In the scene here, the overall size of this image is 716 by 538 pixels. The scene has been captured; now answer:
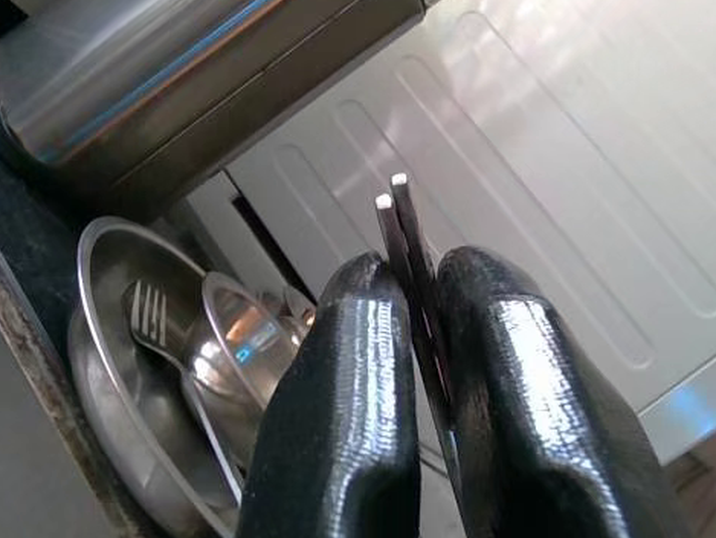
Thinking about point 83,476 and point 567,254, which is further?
point 567,254

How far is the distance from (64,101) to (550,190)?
1.575 feet

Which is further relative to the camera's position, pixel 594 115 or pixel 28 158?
pixel 594 115

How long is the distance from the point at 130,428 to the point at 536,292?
167 millimetres

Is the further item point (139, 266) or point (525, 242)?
point (525, 242)

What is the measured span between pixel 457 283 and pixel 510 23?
65.9 centimetres

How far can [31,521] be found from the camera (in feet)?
0.714

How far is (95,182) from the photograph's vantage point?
0.335 metres

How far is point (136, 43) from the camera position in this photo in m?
0.309

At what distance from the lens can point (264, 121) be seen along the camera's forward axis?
0.372m

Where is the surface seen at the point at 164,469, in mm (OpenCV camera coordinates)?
(-63, 66, 203)

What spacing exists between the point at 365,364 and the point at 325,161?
61.2 centimetres

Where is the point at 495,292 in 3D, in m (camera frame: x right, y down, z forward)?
(0.017, 0.003, 0.075)

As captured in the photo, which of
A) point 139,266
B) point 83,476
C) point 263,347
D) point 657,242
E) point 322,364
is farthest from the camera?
point 657,242

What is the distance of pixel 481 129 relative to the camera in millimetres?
650

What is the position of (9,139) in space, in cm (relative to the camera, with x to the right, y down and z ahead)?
(-17.6, -6.5, 30.6)

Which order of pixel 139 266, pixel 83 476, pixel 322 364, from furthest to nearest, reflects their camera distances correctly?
pixel 139 266 > pixel 83 476 > pixel 322 364

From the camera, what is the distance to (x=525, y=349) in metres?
0.065

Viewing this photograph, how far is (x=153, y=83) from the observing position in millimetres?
321

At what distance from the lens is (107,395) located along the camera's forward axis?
206mm

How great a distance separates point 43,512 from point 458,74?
579 millimetres

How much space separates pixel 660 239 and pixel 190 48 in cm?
50.2

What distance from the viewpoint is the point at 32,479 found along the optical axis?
0.721 ft
